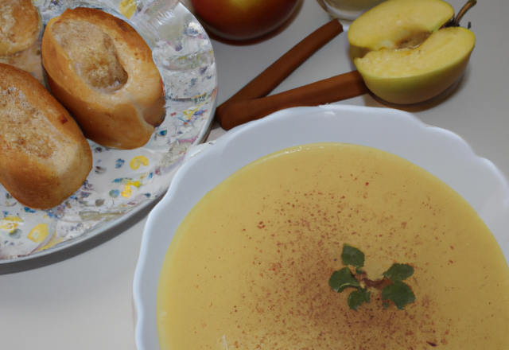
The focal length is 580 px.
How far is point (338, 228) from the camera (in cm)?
29.4
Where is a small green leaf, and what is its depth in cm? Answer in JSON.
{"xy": [398, 294], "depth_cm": 28.0}
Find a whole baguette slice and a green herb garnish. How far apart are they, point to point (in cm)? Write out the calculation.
Whole baguette slice: at (103, 76), depth ≈ 29.8 cm
Green herb garnish: at (363, 282), depth ≈ 28.4 cm
Offset across the image ≈ 16.7 cm
Depth offset = 29.8 − 28.4 = 1.4 cm
Total distance = √(offset across the image² + depth offset²) = √(16.7² + 1.4²) = 16.8 cm
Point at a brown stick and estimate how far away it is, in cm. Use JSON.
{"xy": [296, 98], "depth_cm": 30.8}
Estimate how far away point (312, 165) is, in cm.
29.9
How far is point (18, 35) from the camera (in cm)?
29.7
